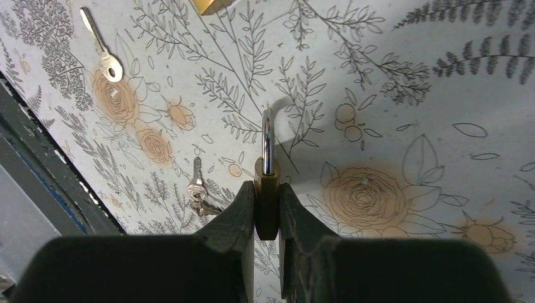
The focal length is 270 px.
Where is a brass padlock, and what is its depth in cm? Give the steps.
Pixel: (266, 165)
Edge pixels: (266, 240), (268, 109)
Size in pixels = √((268 − 266)² + (240 − 109)²) = 131 px
Real size ≈ 6.4 cm
Depth = focal length × real size / size in pixels = 270 × 6.4 / 131 = 13.2 cm
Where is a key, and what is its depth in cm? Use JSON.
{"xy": [110, 65], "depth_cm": 17.2}
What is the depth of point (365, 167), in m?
0.134
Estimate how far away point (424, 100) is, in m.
0.110
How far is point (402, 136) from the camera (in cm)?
12.0
